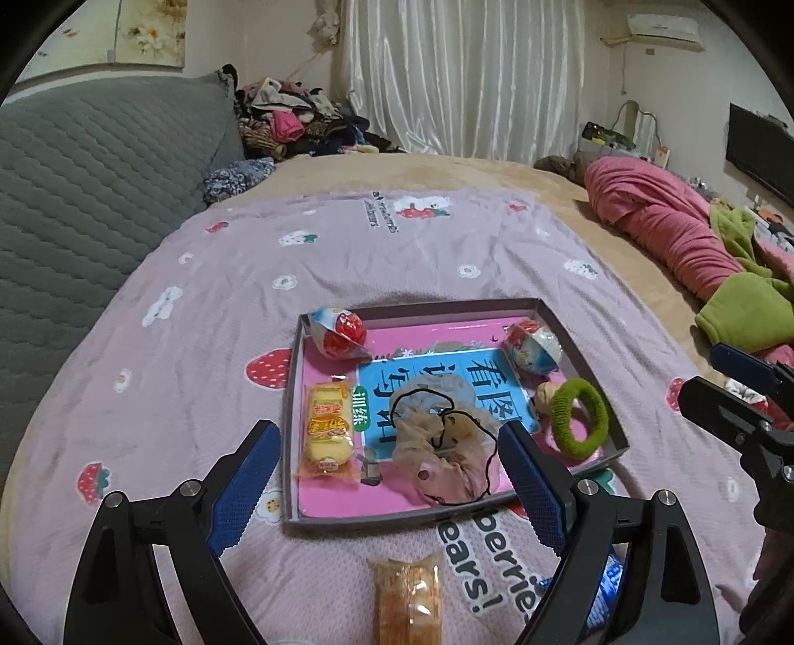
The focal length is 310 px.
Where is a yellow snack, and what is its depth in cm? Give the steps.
Pixel: (329, 413)
Opposite edges: (305, 428), (352, 428)
Size in pixels = 352 - 305 = 47 px
True size ≈ 3.8 cm
Depth = focal length × true size / size in pixels = 310 × 3.8 / 47 = 25.1 cm
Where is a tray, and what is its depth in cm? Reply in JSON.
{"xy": [461, 334], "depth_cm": 35.8}
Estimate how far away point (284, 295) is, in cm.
40.0
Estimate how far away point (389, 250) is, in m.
0.49
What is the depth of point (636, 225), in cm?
60.1
